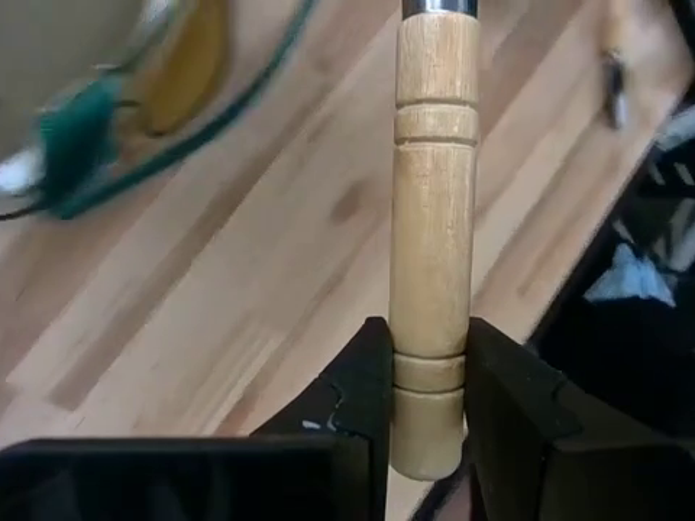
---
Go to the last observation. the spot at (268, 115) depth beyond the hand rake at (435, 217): 23 centimeters
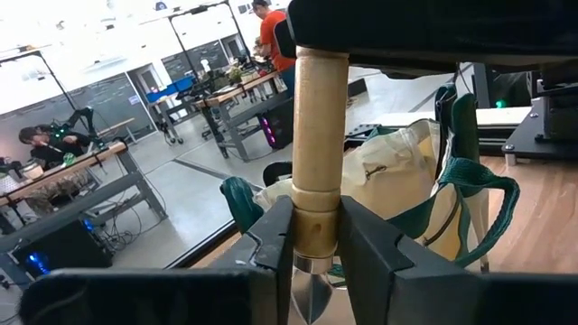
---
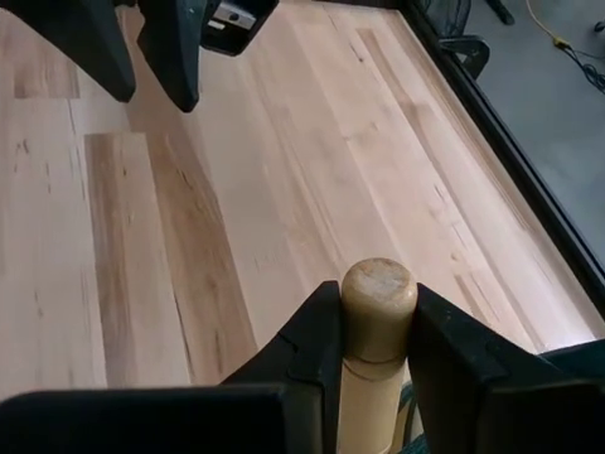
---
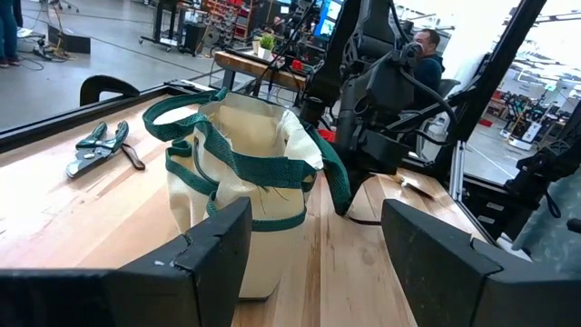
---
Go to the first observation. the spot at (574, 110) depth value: 44 centimeters
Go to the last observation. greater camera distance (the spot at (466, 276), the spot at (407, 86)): the spot at (407, 86)
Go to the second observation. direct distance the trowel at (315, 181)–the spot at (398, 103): 363 centimeters
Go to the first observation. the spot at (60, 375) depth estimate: 30 centimeters
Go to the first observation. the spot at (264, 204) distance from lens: 33 centimeters
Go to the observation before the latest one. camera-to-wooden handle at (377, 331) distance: 9 centimeters
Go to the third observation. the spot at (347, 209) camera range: 36 centimeters
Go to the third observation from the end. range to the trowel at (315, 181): 10 centimeters
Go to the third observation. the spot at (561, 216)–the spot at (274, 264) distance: 31 centimeters
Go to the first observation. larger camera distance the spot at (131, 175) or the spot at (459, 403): the spot at (131, 175)
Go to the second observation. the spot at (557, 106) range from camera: 37 centimeters
